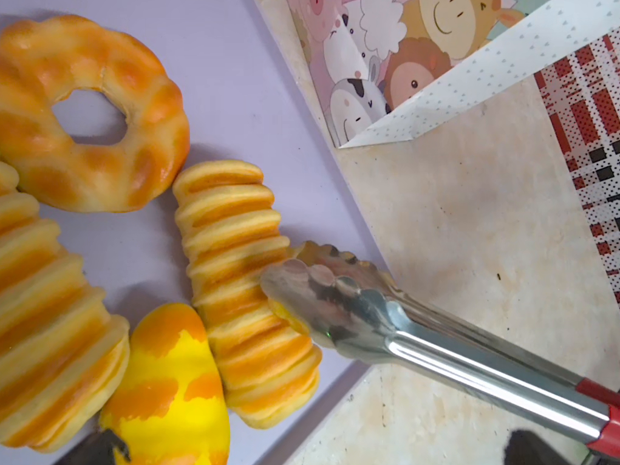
Quick one: depth of point (456, 297)? Roughly is fine. -> about 16 inches
Give the depth of the yellow bun at (166, 431) relative to the camera. Roughly is fine. -> about 7 inches
Tell me which of point (532, 61) and point (76, 237) is more distant from the lens. -> point (532, 61)
Calculate the distance from point (76, 237) to point (429, 133). Roughly is fine. -> about 14 inches
What depth would a depth sensor at the camera report for point (475, 213)? Roughly is fine. -> about 18 inches
Measure the straight-line distance from the yellow bun at (166, 431) to point (532, 61). Roughly is fine. -> about 13 inches
